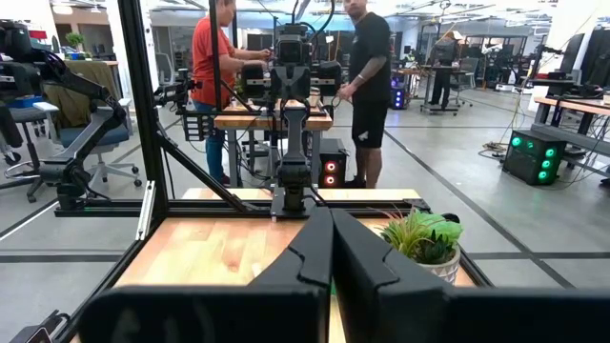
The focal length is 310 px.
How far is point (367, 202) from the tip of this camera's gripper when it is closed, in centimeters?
81.0

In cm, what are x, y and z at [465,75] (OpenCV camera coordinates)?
(291.8, -172.6, 555.1)

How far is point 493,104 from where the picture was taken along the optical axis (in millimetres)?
5511

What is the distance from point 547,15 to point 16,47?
21.741 feet

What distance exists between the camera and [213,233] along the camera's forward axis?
0.760m

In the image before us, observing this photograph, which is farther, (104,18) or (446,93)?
(446,93)

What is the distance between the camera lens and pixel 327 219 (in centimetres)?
9.4

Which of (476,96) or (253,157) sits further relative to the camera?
(476,96)

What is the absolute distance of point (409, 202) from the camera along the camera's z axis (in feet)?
2.945

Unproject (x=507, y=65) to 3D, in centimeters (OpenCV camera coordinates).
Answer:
(356.6, -185.9, 537.2)

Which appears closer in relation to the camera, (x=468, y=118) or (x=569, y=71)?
(x=569, y=71)

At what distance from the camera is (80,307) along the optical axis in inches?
21.11

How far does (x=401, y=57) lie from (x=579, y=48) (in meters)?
2.515

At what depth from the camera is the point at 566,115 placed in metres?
3.538

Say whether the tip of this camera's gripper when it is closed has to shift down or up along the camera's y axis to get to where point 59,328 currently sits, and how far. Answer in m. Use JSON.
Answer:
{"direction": "down", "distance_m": 0.227}

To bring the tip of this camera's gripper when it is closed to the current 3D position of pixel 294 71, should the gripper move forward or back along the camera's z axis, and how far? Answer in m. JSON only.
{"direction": "forward", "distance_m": 0.472}

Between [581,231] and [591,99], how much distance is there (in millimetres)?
1610

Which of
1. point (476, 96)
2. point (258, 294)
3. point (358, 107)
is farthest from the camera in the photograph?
point (476, 96)

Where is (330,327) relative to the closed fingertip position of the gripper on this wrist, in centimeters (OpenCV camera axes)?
(3.3, 23.7, 39.9)

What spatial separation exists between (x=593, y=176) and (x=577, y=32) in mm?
1709

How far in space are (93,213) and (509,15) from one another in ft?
20.970

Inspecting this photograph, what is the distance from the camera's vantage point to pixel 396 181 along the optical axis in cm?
312.3

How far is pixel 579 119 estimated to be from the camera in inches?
139.31

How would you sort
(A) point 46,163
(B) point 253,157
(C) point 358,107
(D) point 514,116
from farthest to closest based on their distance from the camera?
1. (D) point 514,116
2. (B) point 253,157
3. (C) point 358,107
4. (A) point 46,163

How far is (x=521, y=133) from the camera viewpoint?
10.910ft

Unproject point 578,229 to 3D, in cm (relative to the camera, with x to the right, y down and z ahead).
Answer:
(208.5, 43.7, 233.3)

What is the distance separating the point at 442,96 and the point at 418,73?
2.408ft
